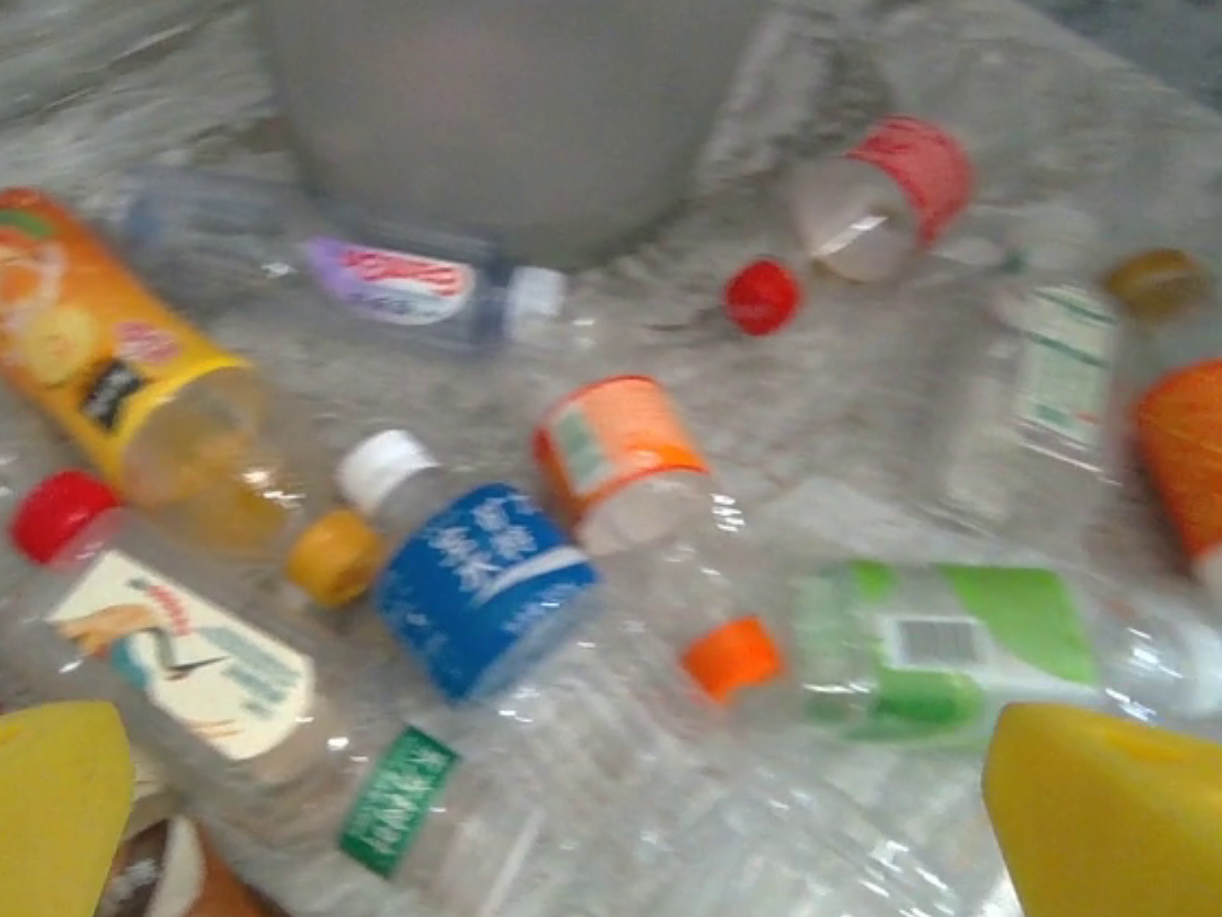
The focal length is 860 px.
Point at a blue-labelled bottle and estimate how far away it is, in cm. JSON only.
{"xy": [483, 589], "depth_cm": 25.4}
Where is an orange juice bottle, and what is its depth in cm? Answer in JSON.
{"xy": [95, 352], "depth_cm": 28.9}
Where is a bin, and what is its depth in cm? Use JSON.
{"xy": [490, 53], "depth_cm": 28.8}
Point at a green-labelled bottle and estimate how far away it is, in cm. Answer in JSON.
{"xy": [926, 648], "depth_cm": 26.4}
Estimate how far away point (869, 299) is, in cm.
41.4
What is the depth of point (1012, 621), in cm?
27.1
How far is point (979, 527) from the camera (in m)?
0.355
